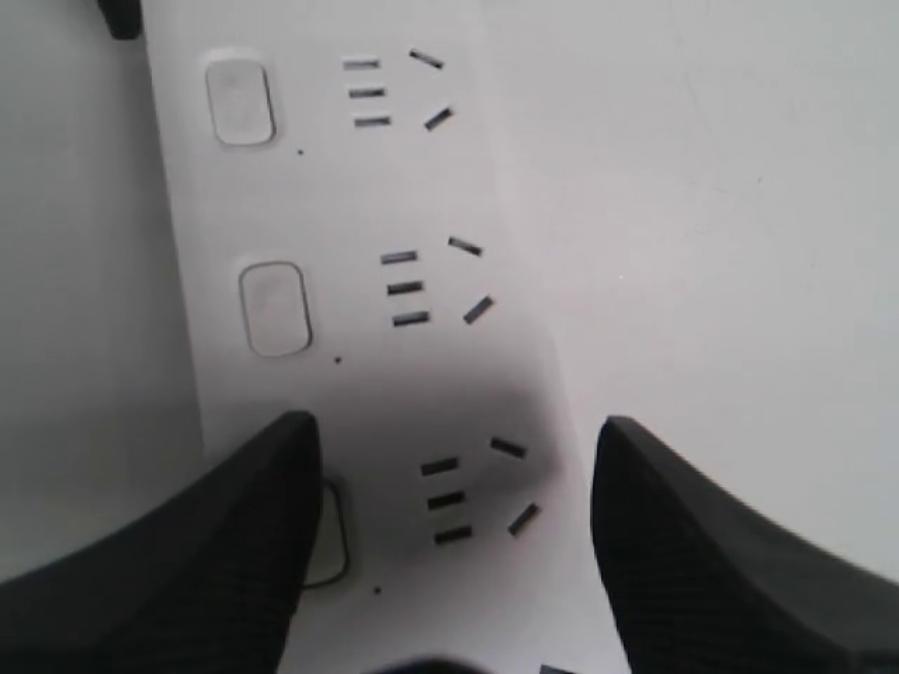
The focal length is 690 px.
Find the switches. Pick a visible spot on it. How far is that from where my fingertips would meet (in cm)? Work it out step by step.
Where the fingertips would meet: pixel (456, 500), depth ≈ 12.0 cm
Switches: pixel (274, 308), depth ≈ 12.7 cm
Ahead = object depth - fingertip depth = 12.7 - 12.0 = 0.7 cm
Right of the fingertips ≈ -3.3 cm
Down from the fingertips ≈ -3.3 cm
Total distance = √(ahead² + right² + down²) = √(0.7² + (-3.3)² + (-3.3)²) = 4.7 cm
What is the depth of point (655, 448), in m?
0.10
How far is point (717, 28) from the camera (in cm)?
18.8
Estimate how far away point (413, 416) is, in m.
0.13
